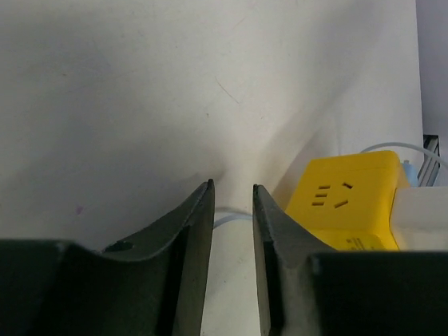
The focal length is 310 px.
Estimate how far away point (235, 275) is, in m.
0.187
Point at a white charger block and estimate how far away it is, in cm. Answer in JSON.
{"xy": [432, 218], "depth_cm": 13.9}
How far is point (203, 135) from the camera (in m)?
0.158
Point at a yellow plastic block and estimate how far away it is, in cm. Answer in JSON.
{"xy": [341, 200], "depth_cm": 16.4}
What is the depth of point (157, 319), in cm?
6.6
